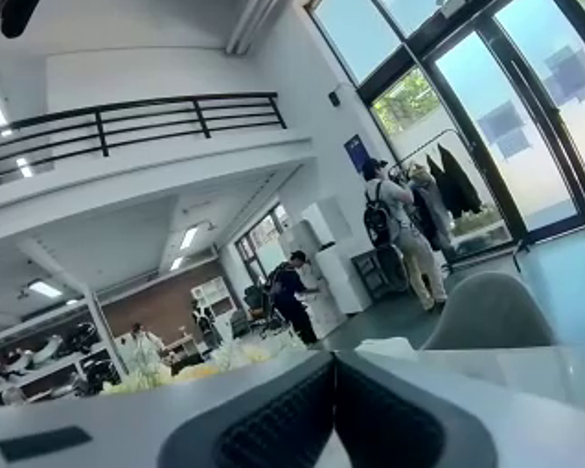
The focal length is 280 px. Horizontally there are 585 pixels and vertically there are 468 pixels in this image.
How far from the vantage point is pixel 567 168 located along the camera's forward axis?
194.3 centimetres

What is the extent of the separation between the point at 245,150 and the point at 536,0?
387.6 cm

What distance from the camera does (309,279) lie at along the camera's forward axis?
4.65 meters

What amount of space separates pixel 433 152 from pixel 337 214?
1.75 m

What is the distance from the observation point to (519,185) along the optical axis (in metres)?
2.41

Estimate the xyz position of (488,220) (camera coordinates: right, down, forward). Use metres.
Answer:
(2.359, -0.138, 2.858)

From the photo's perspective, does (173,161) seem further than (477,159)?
Yes

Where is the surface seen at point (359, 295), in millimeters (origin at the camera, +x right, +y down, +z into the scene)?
(937, 888, 3838)

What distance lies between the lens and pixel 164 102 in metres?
3.52

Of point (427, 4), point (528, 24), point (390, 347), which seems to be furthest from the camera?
point (427, 4)

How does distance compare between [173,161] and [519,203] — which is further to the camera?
[173,161]

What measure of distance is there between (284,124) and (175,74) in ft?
6.32

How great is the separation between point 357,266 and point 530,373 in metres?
3.60

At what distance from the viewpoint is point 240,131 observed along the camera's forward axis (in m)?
4.07

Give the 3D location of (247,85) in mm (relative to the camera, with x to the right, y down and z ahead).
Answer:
(-834, -2528, 4440)

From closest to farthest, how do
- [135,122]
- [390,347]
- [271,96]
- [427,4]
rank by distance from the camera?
[390,347]
[427,4]
[135,122]
[271,96]

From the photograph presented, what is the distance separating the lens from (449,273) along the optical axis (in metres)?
3.24

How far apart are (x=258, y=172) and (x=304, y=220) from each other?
1.11 metres

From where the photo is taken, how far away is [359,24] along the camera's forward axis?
3245mm

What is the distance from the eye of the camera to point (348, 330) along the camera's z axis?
353.1 centimetres

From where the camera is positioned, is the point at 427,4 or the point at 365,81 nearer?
the point at 427,4

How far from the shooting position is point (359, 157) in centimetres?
360.0

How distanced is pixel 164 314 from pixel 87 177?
474.5 cm
